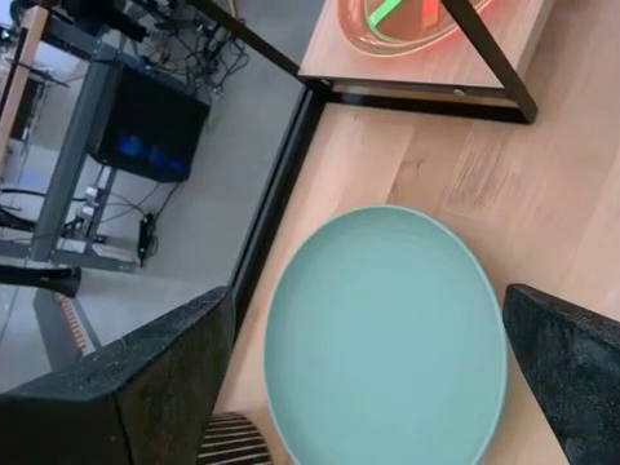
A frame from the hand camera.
[INFO] TCP vertical move in camera frame for the teal plate at (385,357): Down.
[INFO] end effector to the teal plate at (385,357) axial: 0.15 meters.
[INFO] sideways alignment to the teal plate at (385,357): 0.03 meters to the right.
